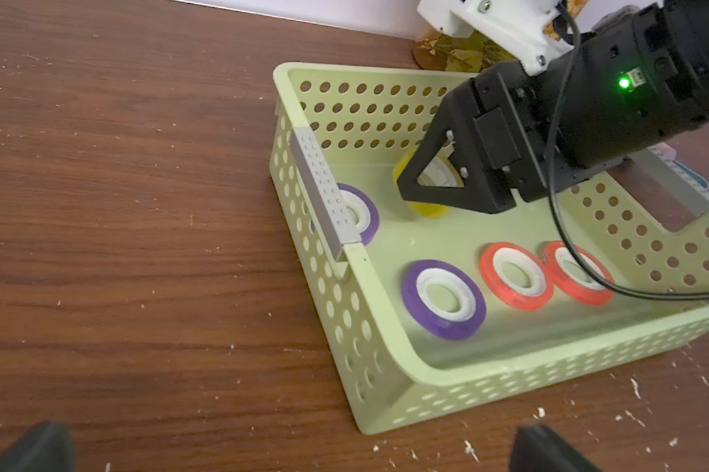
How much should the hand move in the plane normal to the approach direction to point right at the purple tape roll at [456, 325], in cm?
right by 10.2 cm, down by 11.1 cm
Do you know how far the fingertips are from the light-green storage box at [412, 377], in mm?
~84 mm
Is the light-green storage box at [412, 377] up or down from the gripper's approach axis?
down
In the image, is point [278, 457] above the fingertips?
no
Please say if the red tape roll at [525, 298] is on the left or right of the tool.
right
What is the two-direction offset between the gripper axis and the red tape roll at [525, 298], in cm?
right by 16.3 cm, down by 11.9 cm
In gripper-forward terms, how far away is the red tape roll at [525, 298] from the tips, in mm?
~179 mm
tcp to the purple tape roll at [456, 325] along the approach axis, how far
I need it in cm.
~14.6 cm
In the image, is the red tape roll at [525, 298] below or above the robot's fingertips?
above
